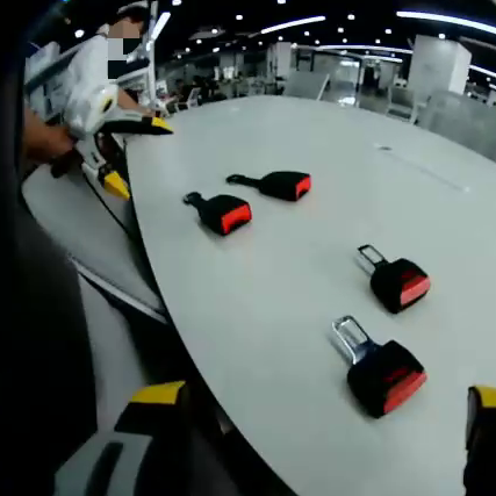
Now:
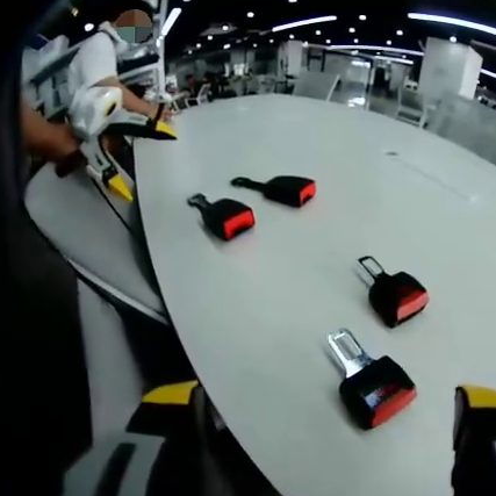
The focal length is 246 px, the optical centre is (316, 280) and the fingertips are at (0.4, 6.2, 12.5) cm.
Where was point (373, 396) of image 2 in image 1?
[383, 382]
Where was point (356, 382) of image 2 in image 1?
[363, 369]
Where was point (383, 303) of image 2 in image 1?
[385, 290]
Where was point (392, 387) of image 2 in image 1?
[401, 371]
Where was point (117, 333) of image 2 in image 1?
[117, 333]
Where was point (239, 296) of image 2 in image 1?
[240, 290]
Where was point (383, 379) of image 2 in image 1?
[392, 364]
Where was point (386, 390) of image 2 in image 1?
[395, 375]
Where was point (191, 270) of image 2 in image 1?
[189, 266]
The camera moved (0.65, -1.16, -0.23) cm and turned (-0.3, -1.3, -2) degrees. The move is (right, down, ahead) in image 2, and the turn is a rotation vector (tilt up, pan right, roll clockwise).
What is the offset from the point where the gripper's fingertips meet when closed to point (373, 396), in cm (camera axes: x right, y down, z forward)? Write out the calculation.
Same point in image 1: (383, 382)
Lens distortion: too large to triangulate
Estimated depth ≈ 16.3 cm
Right of the camera ≈ 4.2 cm
Down from the camera ≈ 8.5 cm
Offset = (right, down, depth) − fingertips = (4.2, 8.5, 16.3) − (0.4, 6.2, 12.5) = (3.8, 2.3, 3.8) cm
Between the fingers? no
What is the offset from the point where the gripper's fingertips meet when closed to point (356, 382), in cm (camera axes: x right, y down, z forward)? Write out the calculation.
Same point in image 1: (363, 369)
Lens distortion: too large to triangulate
Estimated depth ≈ 17.5 cm
Right of the camera ≈ 3.0 cm
Down from the camera ≈ 7.8 cm
Offset = (right, down, depth) − fingertips = (3.0, 7.8, 17.5) − (0.4, 6.2, 12.5) = (2.6, 1.6, 5.0) cm
Between the fingers? no
